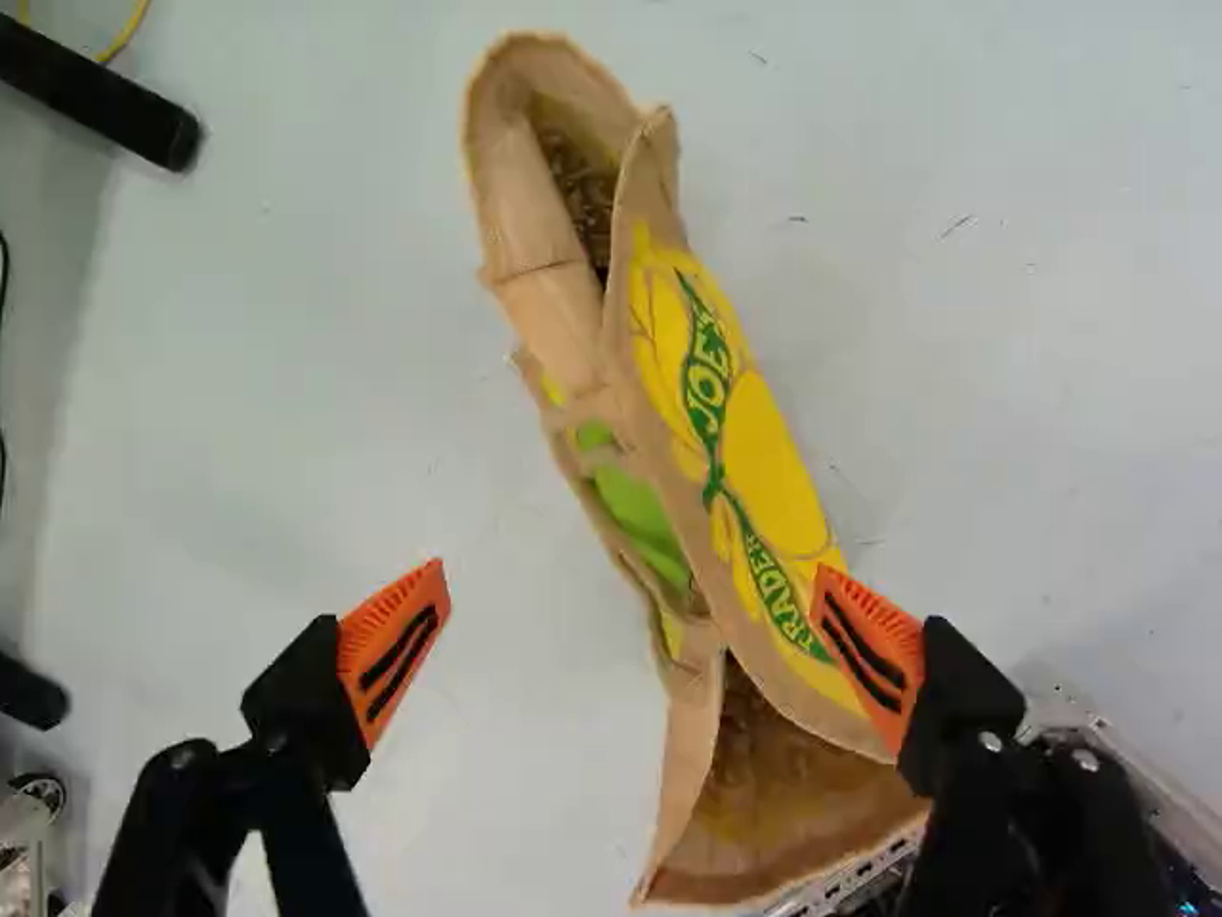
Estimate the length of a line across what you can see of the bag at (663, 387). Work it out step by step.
Real size ≈ 42.1 cm
Endpoints: (583, 54), (784, 884)
Size in the image = sqrt((784 - 583)^2 + (884 - 54)^2) = 854 px
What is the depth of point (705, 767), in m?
0.268
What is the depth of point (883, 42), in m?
0.430
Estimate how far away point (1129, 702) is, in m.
0.540
